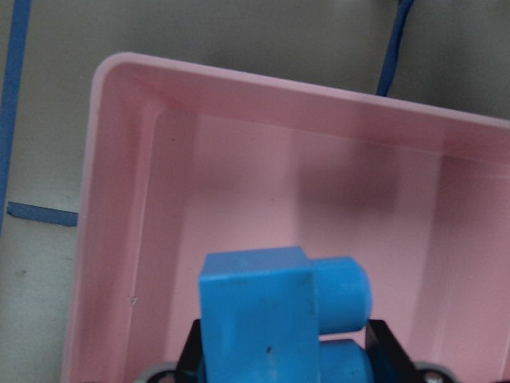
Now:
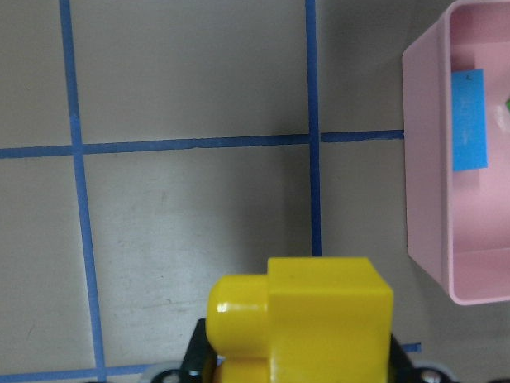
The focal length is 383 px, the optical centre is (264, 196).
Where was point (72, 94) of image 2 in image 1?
out of view
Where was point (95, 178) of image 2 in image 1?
out of view
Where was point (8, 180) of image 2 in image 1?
out of view
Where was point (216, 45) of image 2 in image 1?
out of view
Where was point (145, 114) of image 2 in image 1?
out of view
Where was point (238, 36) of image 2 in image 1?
out of view
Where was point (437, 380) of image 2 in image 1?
on the gripper
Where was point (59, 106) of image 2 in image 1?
out of view
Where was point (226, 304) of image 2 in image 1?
moved
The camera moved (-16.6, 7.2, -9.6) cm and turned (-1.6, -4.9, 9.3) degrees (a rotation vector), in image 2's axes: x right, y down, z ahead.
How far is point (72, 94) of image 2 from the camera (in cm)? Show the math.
In image 1: out of view, so can't triangulate
Estimated depth ≈ 35.9 cm
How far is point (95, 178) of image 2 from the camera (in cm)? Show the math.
In image 1: out of view, so can't triangulate
Estimated depth ≈ 37.0 cm
